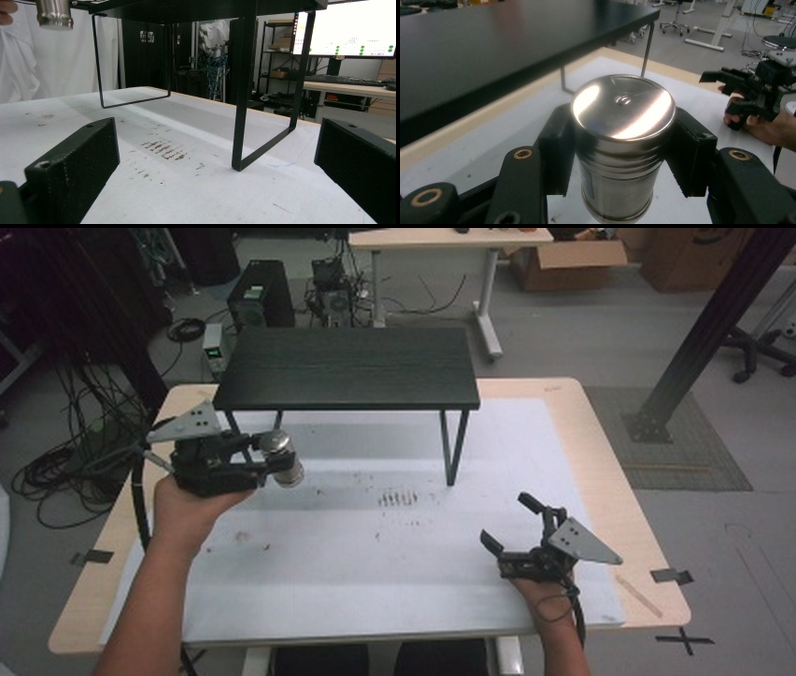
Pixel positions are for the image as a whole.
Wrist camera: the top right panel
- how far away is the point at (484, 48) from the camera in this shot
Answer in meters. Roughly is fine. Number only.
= 0.17
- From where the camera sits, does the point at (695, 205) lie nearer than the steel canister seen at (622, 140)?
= No
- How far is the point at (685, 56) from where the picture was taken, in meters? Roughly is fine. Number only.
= 2.41
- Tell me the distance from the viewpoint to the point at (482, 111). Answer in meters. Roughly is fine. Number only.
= 0.44
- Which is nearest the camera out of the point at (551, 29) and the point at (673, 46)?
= point at (551, 29)
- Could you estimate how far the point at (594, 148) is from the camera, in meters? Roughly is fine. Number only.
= 0.06
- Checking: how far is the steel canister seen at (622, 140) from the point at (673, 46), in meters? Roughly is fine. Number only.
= 2.91
